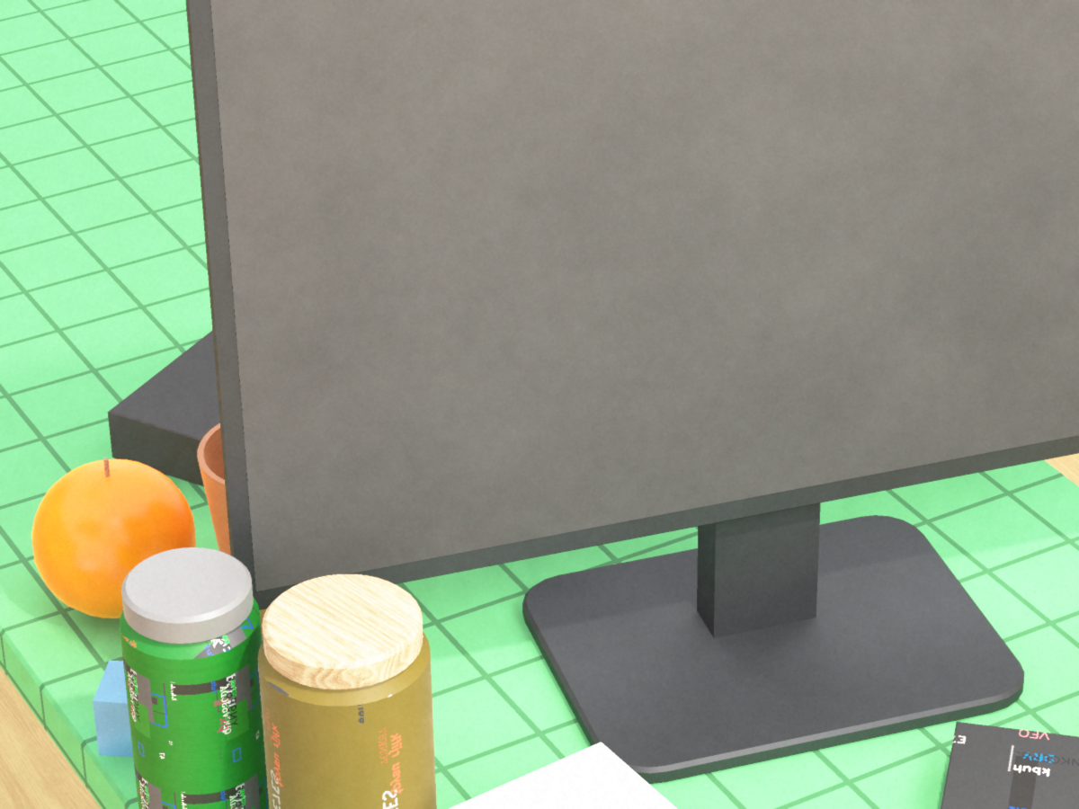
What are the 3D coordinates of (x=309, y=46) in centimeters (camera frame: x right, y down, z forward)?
(-9.7, -15.1, 132.1)

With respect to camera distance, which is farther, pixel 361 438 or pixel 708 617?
pixel 708 617

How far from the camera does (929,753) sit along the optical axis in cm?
150.1

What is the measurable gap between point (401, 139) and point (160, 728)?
0.951 feet

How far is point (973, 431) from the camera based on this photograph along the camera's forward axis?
1.54 m

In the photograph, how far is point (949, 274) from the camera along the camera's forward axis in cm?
148.3

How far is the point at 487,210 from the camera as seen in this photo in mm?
1388

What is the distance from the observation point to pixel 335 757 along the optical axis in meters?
1.37

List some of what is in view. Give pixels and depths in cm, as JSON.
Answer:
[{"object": "monitor", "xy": [648, 328], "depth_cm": 144.6}]

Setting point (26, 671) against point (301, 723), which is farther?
point (26, 671)

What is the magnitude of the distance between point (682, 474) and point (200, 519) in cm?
31.4

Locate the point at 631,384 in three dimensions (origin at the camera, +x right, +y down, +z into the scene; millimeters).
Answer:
(43, -9, 1459)

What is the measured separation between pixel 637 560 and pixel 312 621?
0.29 m

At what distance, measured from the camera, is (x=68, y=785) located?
8.696 ft

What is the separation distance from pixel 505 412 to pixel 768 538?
0.570ft

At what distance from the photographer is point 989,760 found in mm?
1447

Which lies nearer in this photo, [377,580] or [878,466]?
[377,580]

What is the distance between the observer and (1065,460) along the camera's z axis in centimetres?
305.6
